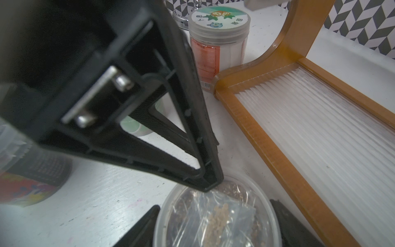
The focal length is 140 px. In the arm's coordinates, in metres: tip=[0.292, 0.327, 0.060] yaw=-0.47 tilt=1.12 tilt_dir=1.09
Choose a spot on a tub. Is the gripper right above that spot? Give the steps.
Tub: pixel (218, 222)
Going straight down, the gripper lands at: (211, 207)
Offset right in the picture ≈ 0.004 m
Offset up in the picture ≈ -0.007 m
Picture right, in the arm's axes = (cos(yaw), sin(yaw)) = (cos(-0.47), sin(-0.47)) = (0.892, -0.453)
Picture up, in the arm's axes = (-sin(yaw), cos(yaw)) = (0.453, 0.892)
Move = offset right × picture right + offset up × picture up = 0.004 × (0.892, -0.453) + (-0.007) × (0.453, 0.892) = (0.000, -0.008) m
Goal = tip + move = (0.292, 0.327) + (0.000, -0.008) = (0.292, 0.319) m
Distance to move = √(0.000² + (-0.008)²) = 0.008 m
Lined up (within 0.02 m)? 0.008 < 0.02, so yes
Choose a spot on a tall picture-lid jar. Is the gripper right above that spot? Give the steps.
Tall picture-lid jar: pixel (220, 38)
Going straight down, the gripper lands at: (211, 207)
Offset right in the picture ≈ 0.012 m
Offset up in the picture ≈ 0.171 m
Picture right, in the arm's axes = (cos(yaw), sin(yaw)) = (cos(-0.47), sin(-0.47)) = (0.892, -0.453)
Picture up, in the arm's axes = (-sin(yaw), cos(yaw)) = (0.453, 0.892)
Move = offset right × picture right + offset up × picture up = 0.012 × (0.892, -0.453) + 0.171 × (0.453, 0.892) = (0.088, 0.147) m
Goal = tip + move = (0.292, 0.327) + (0.088, 0.147) = (0.380, 0.474) m
Distance to move = √(0.088² + 0.147²) = 0.171 m
Lined up (within 0.02 m)? 0.171 ≥ 0.02, so no
